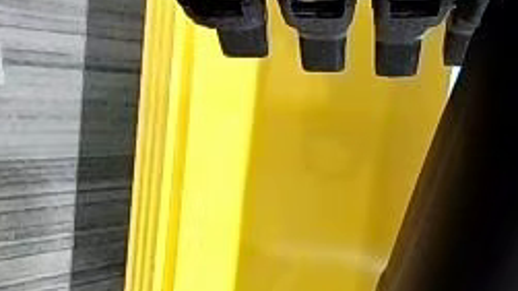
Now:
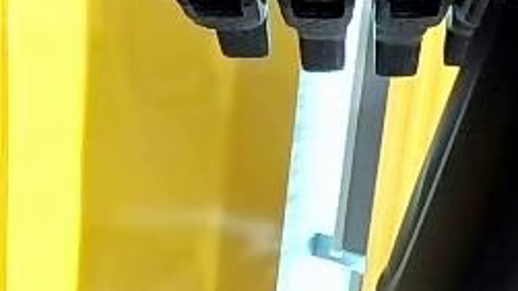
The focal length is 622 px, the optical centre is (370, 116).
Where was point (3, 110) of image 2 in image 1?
[181, 146]
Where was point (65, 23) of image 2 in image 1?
[237, 68]
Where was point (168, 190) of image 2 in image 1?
[315, 229]
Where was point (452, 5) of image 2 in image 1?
on the gripper
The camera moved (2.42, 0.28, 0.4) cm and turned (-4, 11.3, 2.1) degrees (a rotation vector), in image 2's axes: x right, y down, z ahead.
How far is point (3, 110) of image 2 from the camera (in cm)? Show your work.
In image 1: (181, 146)
Lens distortion: small
With the camera's turn undone = (181, 146) rotated by (4, -11.3, -2.1) degrees = (37, 113)
Disparity in x = 37 − 3 = 34 px
Pixels from centre = 37 − 370 = -333 px
Depth = (focal length × move right − pixels from centre × move ahead) / disparity = (622 × 2.42 − (-333) × 0.4) / 34 = (1505.24 − (-133.2)) / 34 = 1638.44 / 34 = 48.2 cm
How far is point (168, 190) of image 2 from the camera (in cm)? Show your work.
In image 1: (315, 229)
Lens distortion: small
With the camera's turn undone = (315, 229) rotated by (4, -11.3, -2.1) degrees = (192, 192)
Disparity in x = 192 − 168 = 24 px
Pixels from centre = 192 − 370 = -178 px
Depth = (focal length × move right − pixels from centre × move ahead) / disparity = (622 × 2.42 − (-178) × 0.4) / 24 = (1505.24 − (-71.2)) / 24 = 1576.44 / 24 = 65.7 cm
